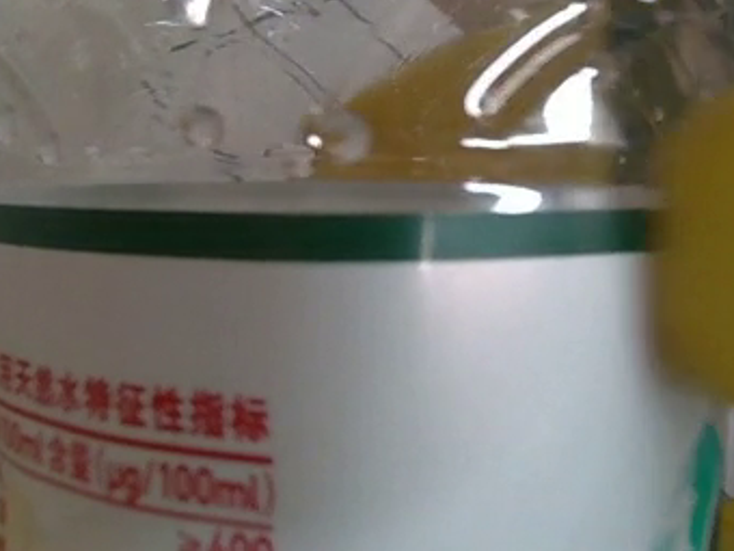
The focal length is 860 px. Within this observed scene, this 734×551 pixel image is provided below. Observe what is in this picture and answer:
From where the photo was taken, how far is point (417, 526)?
0.166 feet

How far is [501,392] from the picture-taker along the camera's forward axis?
5.0 cm

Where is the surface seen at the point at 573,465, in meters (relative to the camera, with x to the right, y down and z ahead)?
(0.012, 0.011, 0.053)

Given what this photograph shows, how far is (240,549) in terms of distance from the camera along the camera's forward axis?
5.1cm

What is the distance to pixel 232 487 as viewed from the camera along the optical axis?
1.99 inches

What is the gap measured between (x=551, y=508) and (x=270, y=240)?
23 millimetres

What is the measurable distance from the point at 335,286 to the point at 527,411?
14mm

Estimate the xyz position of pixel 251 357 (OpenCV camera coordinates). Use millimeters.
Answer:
(-7, 5, 49)

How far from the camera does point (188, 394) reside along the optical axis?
50mm

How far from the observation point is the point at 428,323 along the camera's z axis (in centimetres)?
4.9

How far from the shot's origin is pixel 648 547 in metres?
0.057

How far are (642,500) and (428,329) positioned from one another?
0.020m

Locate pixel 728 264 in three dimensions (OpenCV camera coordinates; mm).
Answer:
(20, -1, 47)

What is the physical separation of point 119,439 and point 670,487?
0.117ft

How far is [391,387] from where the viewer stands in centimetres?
4.9

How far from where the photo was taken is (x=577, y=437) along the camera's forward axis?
5.3 cm
